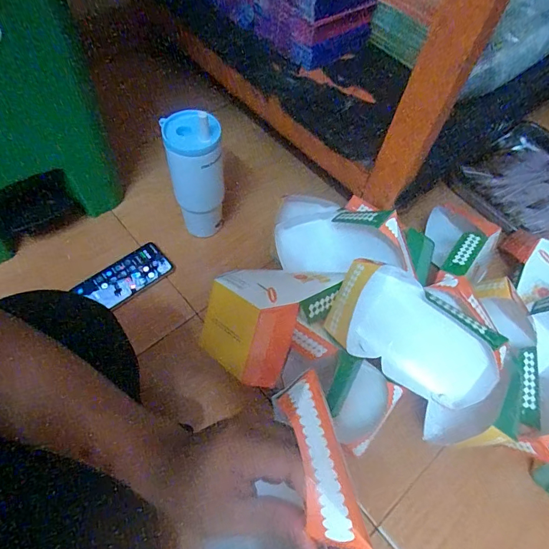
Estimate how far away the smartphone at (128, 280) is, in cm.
66.9
